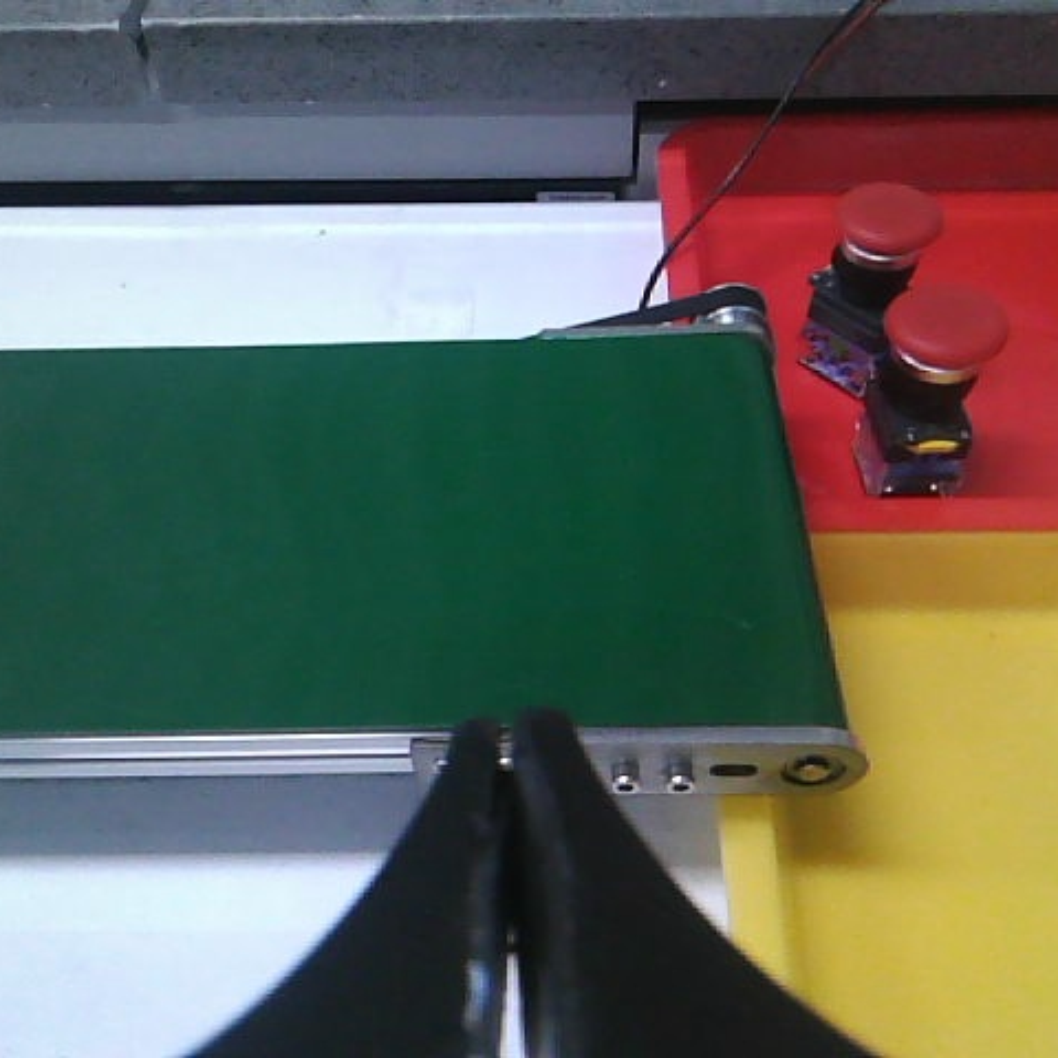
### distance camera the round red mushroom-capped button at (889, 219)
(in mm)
about 393 millimetres

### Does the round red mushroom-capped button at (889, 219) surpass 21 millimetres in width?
yes

